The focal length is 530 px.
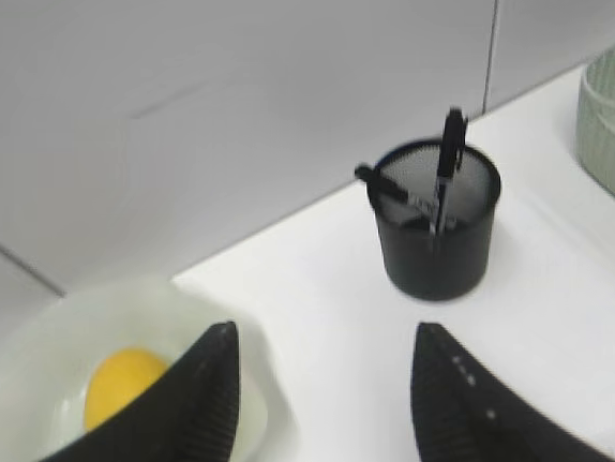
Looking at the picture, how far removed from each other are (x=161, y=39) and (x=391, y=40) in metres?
0.162

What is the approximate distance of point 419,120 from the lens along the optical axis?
45.2cm

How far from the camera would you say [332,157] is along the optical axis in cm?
43.7

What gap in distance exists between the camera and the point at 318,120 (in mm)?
399

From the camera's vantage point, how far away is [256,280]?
1.436ft

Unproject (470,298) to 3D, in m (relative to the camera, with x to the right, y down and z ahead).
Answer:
(0.120, 0.050, 0.389)

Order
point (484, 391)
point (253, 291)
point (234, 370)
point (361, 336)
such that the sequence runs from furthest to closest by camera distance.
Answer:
1. point (253, 291)
2. point (361, 336)
3. point (234, 370)
4. point (484, 391)

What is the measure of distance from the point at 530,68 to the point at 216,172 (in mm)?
294

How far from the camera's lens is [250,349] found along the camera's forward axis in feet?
1.327

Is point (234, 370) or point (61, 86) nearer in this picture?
point (234, 370)

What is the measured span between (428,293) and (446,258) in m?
0.053

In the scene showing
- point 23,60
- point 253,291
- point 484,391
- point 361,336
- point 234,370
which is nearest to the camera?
point 484,391

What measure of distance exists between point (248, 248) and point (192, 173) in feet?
0.331

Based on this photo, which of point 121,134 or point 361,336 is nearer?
point 121,134

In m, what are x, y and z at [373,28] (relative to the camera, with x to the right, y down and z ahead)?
(0.045, -0.138, 0.357)

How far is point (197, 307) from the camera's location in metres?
0.373

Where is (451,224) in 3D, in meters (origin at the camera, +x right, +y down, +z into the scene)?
(0.089, -0.004, 0.324)

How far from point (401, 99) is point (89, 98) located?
0.234 m

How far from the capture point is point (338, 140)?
42.5cm

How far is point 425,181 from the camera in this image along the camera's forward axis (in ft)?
1.165

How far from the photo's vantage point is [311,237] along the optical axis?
1.476 ft

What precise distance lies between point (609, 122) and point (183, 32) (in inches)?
11.20
